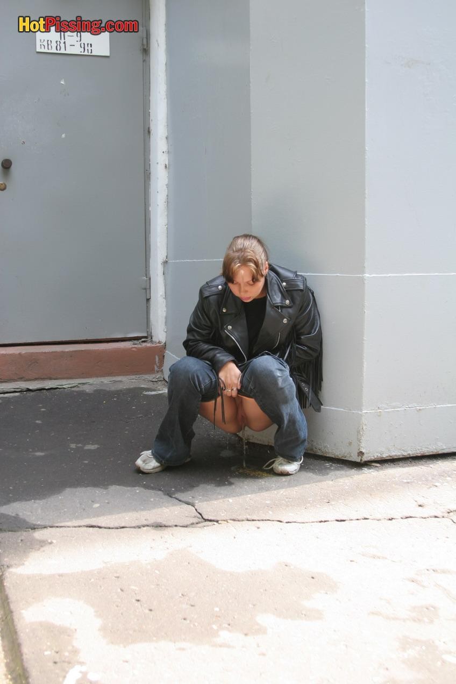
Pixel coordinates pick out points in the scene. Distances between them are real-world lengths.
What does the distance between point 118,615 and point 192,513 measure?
85 cm

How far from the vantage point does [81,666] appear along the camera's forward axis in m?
1.90

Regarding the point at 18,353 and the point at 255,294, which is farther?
the point at 18,353

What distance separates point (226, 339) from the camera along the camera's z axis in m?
3.39

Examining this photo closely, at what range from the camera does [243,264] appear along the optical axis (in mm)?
3139

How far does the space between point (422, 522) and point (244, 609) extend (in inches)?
41.1

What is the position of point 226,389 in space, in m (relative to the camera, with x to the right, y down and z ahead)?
(-0.01, 0.22, 3.27)

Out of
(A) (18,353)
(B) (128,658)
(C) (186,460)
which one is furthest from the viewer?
(A) (18,353)

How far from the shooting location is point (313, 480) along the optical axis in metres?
3.37

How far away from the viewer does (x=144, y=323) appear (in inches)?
215

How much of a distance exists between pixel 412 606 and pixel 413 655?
0.91ft

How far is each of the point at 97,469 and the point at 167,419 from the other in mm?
474

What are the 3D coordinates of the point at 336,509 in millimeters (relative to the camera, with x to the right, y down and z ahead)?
(472, 730, 3047)

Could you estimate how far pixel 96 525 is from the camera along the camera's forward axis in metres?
2.83

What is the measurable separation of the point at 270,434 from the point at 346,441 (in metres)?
0.45

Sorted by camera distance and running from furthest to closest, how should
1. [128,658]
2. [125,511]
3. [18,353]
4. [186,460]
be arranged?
[18,353], [186,460], [125,511], [128,658]

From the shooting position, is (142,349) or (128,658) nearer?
(128,658)

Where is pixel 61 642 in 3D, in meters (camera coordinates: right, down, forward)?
(-0.48, 0.86, 2.00)

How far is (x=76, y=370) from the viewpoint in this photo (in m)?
5.16

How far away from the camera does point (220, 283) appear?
133 inches

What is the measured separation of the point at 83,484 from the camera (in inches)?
130

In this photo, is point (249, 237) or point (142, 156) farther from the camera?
point (142, 156)

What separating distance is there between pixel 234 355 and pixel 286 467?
605 millimetres
